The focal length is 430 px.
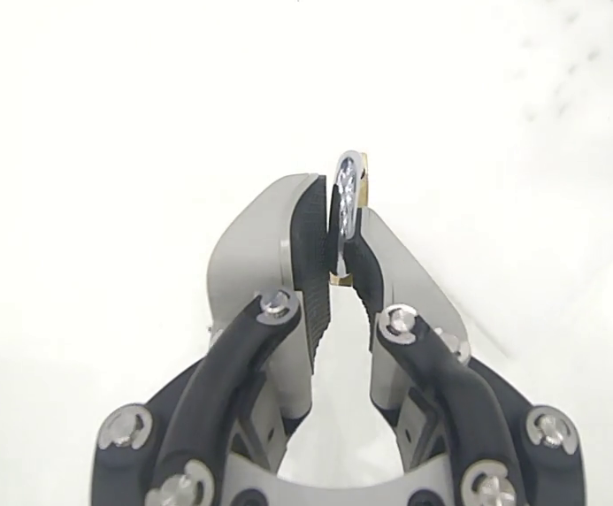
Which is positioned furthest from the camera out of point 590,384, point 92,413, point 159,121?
point 159,121

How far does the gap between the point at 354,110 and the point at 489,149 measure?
71 millimetres

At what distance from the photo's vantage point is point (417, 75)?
0.210 m

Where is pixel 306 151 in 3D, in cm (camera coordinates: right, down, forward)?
(0.0, -5.0, 20.9)

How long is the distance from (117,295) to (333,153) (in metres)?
0.123

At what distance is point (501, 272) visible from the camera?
18.9 cm

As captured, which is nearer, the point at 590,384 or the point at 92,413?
the point at 590,384

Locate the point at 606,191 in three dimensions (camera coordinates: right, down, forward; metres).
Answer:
(0.145, -0.029, 0.189)

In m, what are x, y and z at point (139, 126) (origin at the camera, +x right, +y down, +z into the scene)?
(-0.087, -0.065, 0.221)

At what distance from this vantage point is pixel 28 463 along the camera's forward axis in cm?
19.7

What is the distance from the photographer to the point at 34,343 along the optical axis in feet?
0.676

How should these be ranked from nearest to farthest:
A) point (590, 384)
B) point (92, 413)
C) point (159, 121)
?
point (590, 384) < point (92, 413) < point (159, 121)

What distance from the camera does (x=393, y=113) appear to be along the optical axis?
0.680 ft

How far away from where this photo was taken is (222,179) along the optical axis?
211 millimetres

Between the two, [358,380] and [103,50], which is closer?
[358,380]

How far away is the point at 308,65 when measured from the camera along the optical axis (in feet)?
0.713

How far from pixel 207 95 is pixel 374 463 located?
0.635 ft

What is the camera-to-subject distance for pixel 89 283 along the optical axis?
20.8 cm

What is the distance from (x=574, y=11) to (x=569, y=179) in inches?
3.86

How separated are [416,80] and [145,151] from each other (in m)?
0.144

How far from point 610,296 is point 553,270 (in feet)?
0.094

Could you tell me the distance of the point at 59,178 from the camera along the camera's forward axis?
0.722ft

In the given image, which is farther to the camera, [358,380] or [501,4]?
[501,4]
